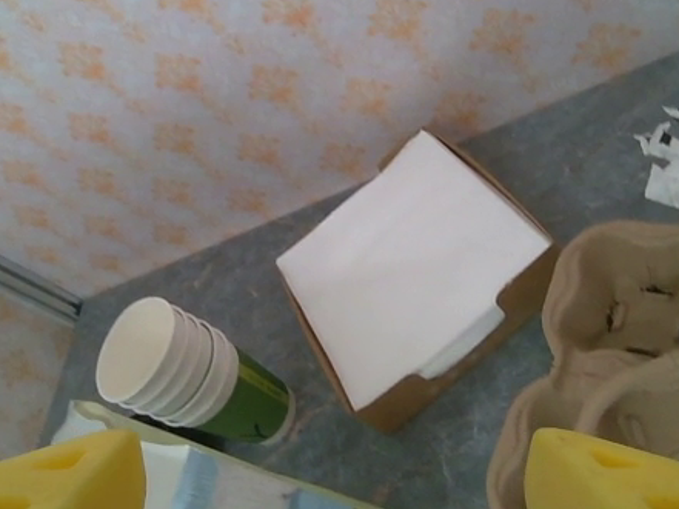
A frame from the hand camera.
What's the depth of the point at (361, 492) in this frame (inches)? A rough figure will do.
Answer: 20in.
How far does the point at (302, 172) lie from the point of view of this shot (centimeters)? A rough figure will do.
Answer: 70cm.
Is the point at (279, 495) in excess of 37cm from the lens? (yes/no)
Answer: No.
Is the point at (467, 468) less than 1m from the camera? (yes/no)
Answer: Yes.
